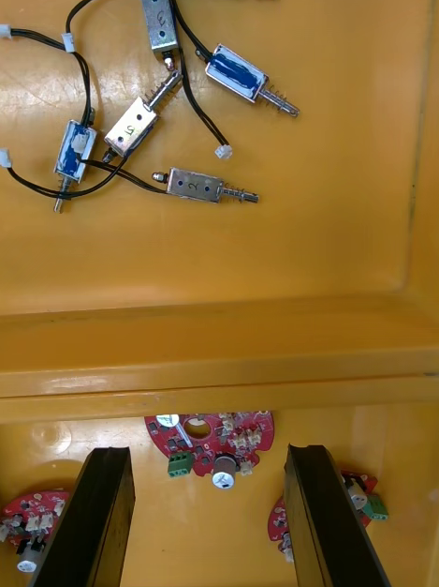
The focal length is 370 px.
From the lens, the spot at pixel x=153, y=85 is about 19.6 centimeters away.
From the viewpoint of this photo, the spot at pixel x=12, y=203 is 21.5 centimeters away.
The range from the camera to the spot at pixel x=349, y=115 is 20.5 centimeters.
